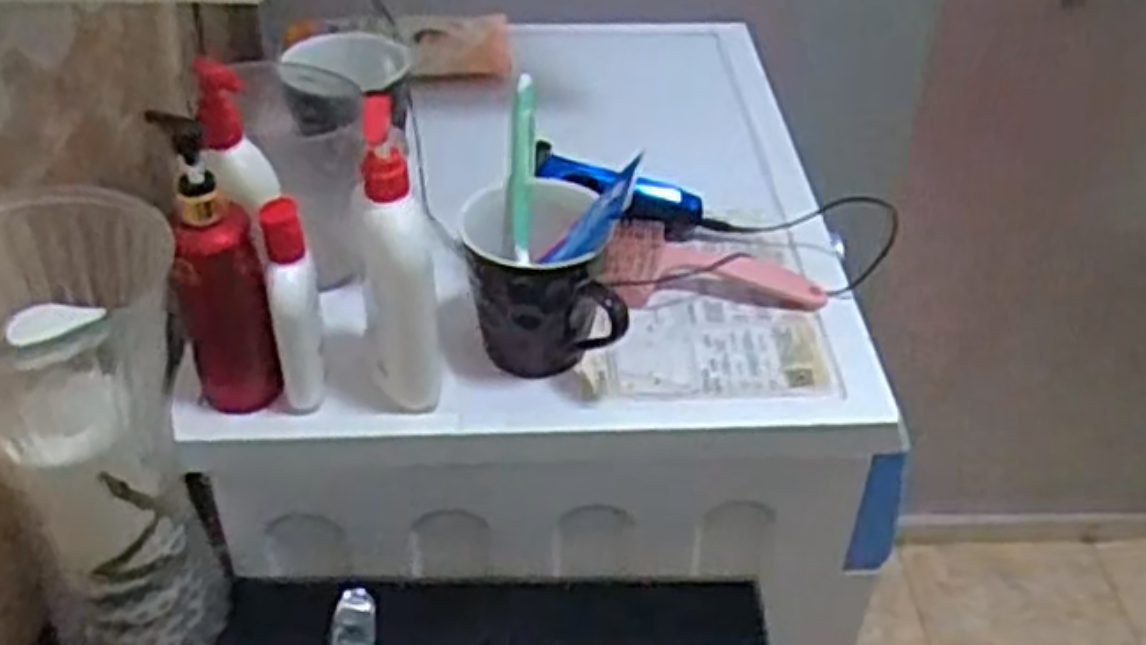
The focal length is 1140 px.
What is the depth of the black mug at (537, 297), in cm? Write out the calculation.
Endpoints: (497, 185), (551, 376)
Real size: about 13.1 cm
Size in the image = sqrt((551 - 497)^2 + (376 - 185)^2) = 198 px
Distance = focal length * real size / size in the image = 1140 * 13.1 / 198 = 75.4 cm
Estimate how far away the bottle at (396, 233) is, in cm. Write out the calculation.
Endpoints: (380, 95), (410, 412)
Real size: about 19.3 cm
Size in the image = sqrt((410 - 380)^2 + (412 - 95)^2) = 318 px
Distance = focal length * real size / size in the image = 1140 * 19.3 / 318 = 69.2 cm
